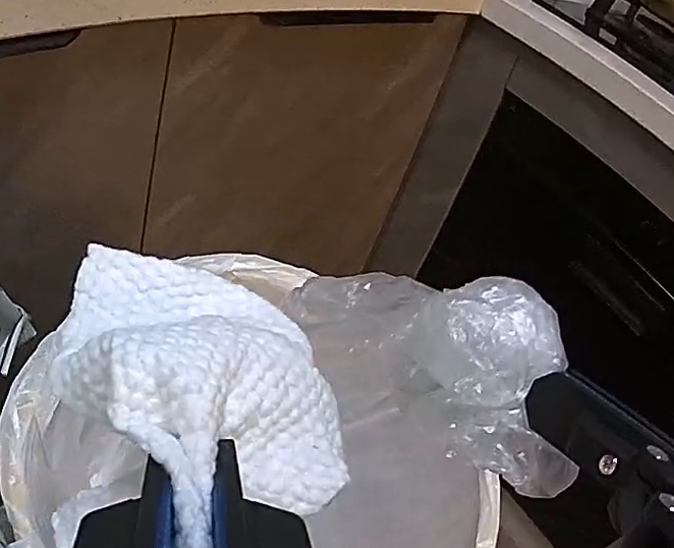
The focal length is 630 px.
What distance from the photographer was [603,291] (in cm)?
87.3

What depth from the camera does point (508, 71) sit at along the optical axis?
87.0 centimetres

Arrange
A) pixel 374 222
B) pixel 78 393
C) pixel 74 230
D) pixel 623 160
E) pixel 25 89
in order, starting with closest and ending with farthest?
1. pixel 78 393
2. pixel 25 89
3. pixel 74 230
4. pixel 623 160
5. pixel 374 222

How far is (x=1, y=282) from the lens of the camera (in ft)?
1.974

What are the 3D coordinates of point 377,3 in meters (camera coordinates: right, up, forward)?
(0.060, 0.317, 0.698)

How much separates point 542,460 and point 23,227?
0.560 metres

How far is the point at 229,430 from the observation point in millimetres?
131

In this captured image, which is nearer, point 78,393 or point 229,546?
point 229,546

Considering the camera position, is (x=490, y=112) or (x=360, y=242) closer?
(x=490, y=112)

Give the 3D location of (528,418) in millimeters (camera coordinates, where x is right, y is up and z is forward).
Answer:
(59, -42, 180)

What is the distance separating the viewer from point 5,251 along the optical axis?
0.580m

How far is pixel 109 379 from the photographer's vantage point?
126 mm

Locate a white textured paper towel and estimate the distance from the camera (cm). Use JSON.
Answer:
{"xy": [219, 386], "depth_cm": 13.4}

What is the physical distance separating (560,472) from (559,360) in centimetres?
3.4

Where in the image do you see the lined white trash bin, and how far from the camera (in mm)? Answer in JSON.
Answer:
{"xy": [479, 530], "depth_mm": 289}

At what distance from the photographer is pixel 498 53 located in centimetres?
86.8

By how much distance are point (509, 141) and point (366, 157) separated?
22.2cm

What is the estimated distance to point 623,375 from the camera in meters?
0.882

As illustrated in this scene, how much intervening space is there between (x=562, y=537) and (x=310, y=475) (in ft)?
3.607
